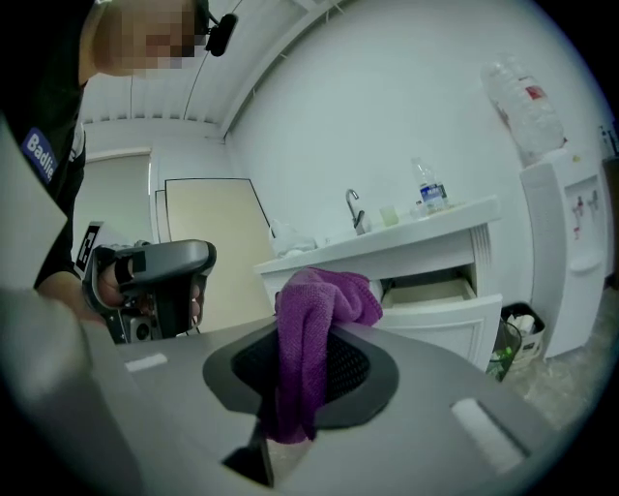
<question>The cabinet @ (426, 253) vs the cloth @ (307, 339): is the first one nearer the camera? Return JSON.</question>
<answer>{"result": false}</answer>
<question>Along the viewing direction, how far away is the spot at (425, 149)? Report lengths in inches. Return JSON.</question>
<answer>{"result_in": 22.1}</answer>
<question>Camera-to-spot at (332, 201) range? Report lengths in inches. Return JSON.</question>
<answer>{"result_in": 39.5}</answer>
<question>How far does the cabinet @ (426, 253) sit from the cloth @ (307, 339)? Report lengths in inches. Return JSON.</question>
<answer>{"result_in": 15.6}</answer>
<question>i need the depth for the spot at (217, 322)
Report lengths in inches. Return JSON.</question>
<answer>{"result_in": 36.0}</answer>
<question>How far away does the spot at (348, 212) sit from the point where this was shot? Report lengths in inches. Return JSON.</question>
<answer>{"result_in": 37.0}</answer>
